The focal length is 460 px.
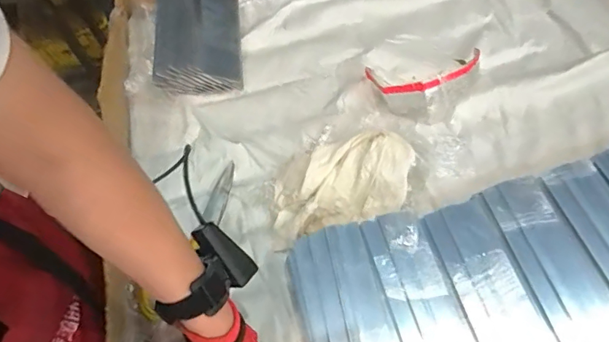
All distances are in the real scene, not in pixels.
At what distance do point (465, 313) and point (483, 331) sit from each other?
25 millimetres

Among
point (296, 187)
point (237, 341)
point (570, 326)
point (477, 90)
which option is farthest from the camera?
point (477, 90)

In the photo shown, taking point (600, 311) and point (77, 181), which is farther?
point (600, 311)

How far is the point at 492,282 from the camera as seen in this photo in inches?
19.77

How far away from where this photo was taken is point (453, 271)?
0.513 metres

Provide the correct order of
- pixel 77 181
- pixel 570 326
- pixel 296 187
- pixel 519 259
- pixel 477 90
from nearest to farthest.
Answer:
pixel 77 181, pixel 570 326, pixel 519 259, pixel 296 187, pixel 477 90

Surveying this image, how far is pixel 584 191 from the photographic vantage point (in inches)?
21.45

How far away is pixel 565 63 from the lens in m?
0.719

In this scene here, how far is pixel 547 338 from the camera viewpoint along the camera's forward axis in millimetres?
466

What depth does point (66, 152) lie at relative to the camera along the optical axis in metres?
0.324

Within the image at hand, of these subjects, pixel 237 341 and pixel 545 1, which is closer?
pixel 237 341

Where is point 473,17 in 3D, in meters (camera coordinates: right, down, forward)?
(0.306, -0.277, 0.827)

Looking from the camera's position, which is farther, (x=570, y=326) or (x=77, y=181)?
(x=570, y=326)

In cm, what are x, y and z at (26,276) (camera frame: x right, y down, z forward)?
(-24.4, 9.4, 42.3)

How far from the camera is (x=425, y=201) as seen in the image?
63.6 cm

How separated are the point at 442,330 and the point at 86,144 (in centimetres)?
38.7

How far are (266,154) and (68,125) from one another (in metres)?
0.394

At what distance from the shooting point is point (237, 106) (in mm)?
760

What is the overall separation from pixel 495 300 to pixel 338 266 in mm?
178

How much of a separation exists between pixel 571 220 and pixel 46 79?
21.41 inches

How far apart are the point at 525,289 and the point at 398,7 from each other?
57.3 centimetres

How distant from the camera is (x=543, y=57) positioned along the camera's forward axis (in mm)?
743

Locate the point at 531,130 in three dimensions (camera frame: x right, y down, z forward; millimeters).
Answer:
(342, -61, 675)
